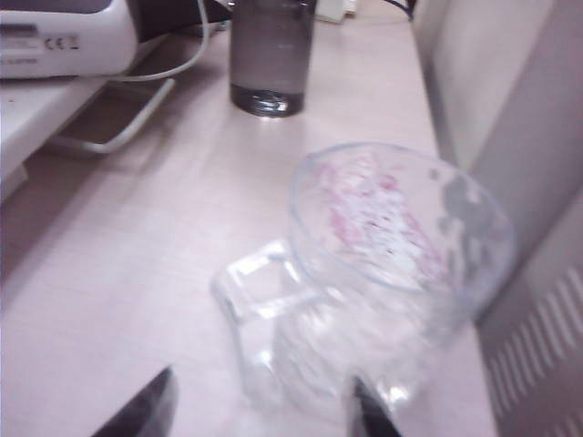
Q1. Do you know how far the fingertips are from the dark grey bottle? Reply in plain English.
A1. Straight-line range from the fingertips to the dark grey bottle: 0.290 metres.

